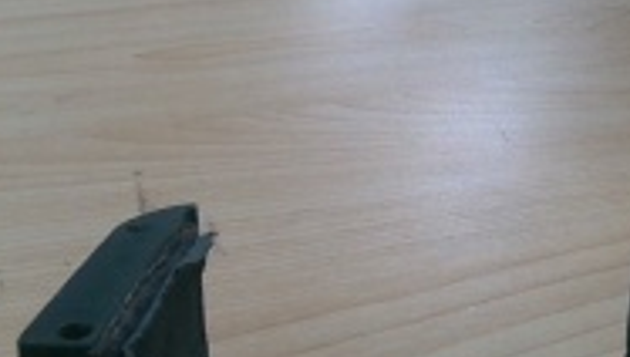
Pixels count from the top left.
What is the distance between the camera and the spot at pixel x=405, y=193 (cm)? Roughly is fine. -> 26
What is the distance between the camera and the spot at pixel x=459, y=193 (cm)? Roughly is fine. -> 26
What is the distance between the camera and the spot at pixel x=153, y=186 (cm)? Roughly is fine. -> 25
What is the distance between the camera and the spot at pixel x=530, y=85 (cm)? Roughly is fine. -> 32
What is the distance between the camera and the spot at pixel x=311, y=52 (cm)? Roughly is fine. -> 33
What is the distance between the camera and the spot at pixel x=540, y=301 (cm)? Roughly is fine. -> 22
